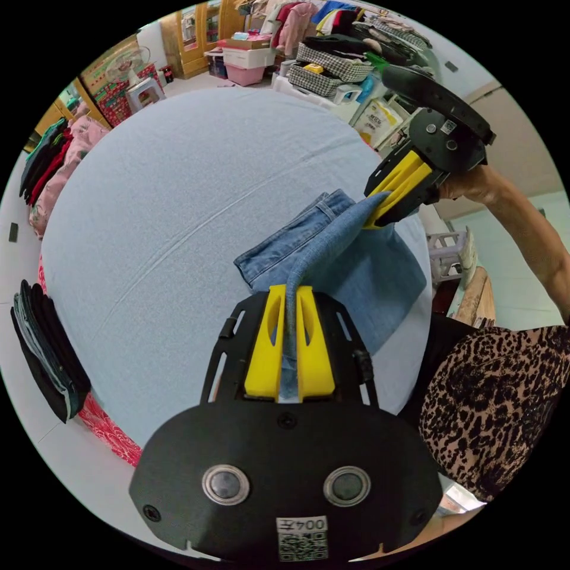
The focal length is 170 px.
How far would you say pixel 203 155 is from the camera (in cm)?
24.4

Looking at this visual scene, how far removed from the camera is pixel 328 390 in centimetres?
6.2

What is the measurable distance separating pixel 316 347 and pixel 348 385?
0.02 metres

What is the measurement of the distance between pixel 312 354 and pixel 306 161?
1.151 feet

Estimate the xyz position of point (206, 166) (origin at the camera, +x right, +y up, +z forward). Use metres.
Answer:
(-0.155, 0.239, 0.247)

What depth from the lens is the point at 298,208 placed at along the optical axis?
0.891 ft

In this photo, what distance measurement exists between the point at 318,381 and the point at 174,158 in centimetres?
43.2

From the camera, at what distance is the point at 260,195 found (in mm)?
257

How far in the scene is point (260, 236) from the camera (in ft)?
0.85

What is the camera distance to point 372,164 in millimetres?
316

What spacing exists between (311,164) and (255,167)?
0.365 feet

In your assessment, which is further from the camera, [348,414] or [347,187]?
[347,187]

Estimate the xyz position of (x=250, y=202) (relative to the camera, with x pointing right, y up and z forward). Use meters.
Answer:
(-0.061, 0.148, 0.255)

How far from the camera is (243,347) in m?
0.08

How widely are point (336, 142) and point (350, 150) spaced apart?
1.50 inches

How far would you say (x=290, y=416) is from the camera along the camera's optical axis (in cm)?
4.8

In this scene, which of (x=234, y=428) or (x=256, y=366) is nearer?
(x=234, y=428)

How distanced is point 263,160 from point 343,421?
37.0 cm

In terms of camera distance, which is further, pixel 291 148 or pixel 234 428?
pixel 291 148

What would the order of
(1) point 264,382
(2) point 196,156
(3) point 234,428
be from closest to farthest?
(3) point 234,428, (1) point 264,382, (2) point 196,156

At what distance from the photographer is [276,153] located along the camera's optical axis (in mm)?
266

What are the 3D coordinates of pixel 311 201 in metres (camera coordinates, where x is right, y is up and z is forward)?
(0.043, 0.160, 0.275)

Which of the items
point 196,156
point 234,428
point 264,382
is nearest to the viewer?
point 234,428
